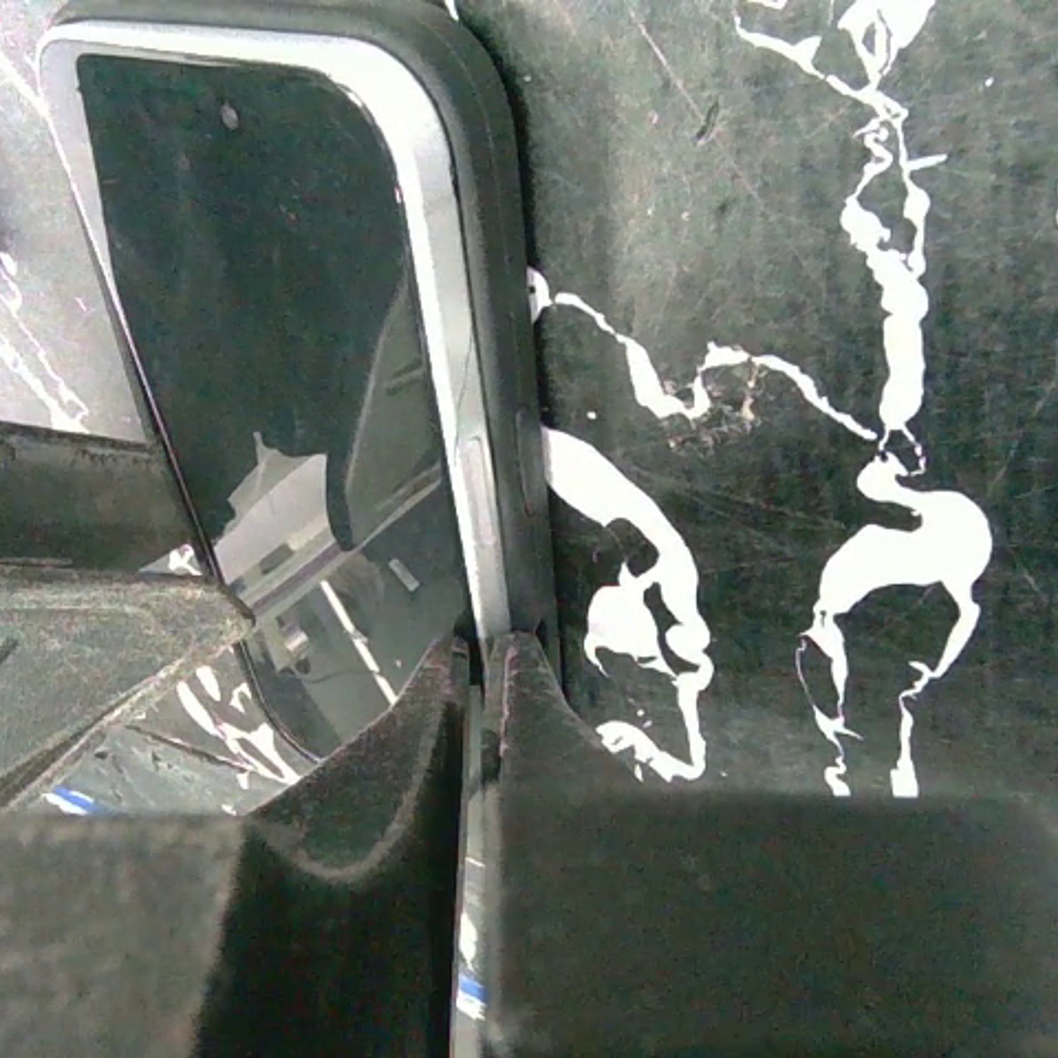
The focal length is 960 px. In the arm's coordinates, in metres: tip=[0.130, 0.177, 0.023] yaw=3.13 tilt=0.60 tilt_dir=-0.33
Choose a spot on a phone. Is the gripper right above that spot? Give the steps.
Phone: pixel (287, 144)
Where the gripper would land: (535, 594)
Gap right in the image: about -0.023 m
Gap up in the image: about 0.074 m
Image right, in the arm's axes = (cos(yaw), sin(yaw)) = (cos(3.13), sin(3.13)) = (-1.000, 0.012)
Image up, in the arm's axes = (-sin(yaw), cos(yaw)) = (-0.012, -1.000)
Move = gap right * image right + gap up * image up = -0.023 * (-1.000, 0.012) + 0.074 * (-0.012, -1.000) = (0.022, -0.074) m
New position = tip + move = (0.130, 0.177) + (0.022, -0.074) = (0.152, 0.103) m
Distance to move = sqrt(0.022^2 + (-0.074)^2) = 0.077 m
Lined up (within 0.02 m)? 0.077 >= 0.02, so no
